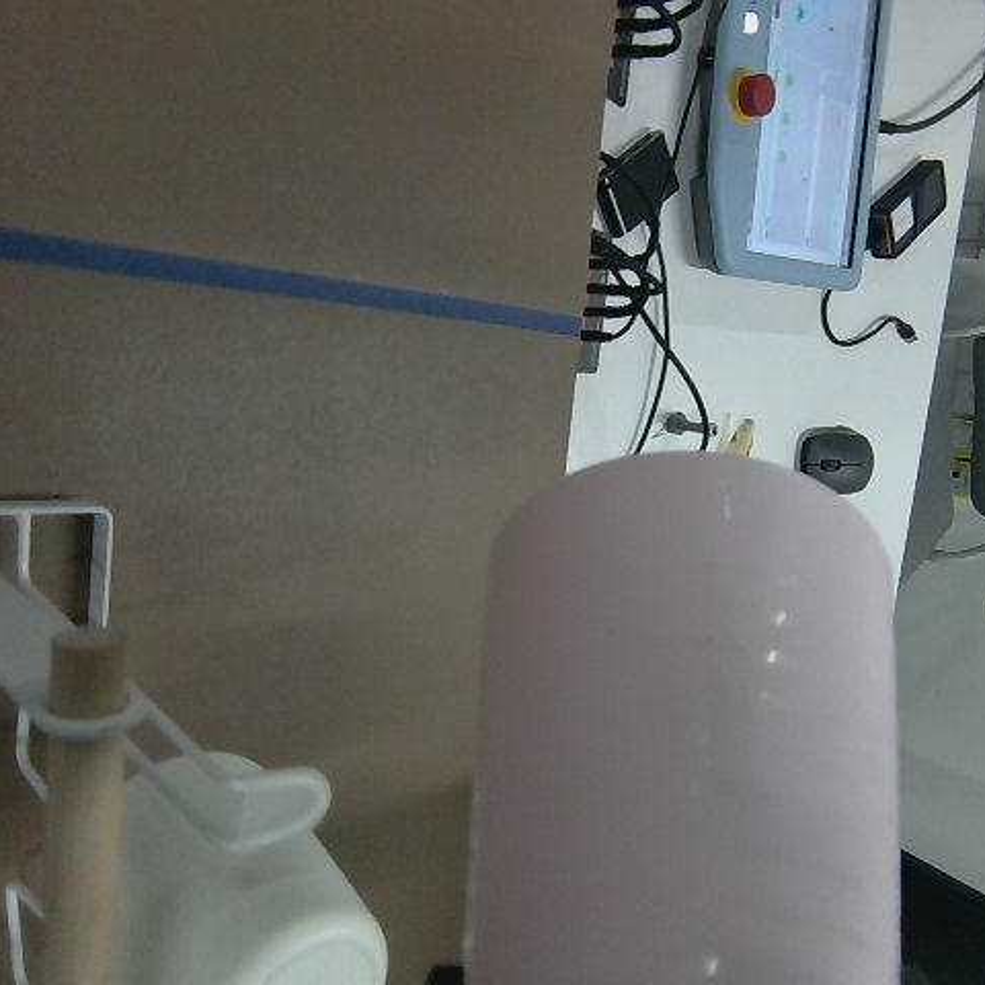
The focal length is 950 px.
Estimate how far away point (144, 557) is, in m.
0.358
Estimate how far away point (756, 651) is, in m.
0.135
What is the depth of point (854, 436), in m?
0.919
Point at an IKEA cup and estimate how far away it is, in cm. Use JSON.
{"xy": [684, 721], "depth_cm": 13.1}
